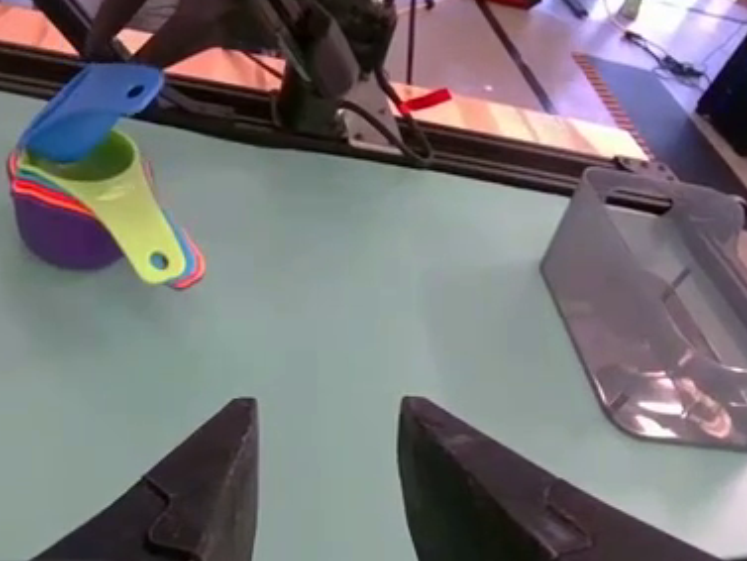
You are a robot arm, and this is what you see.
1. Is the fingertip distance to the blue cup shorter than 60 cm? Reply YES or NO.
YES
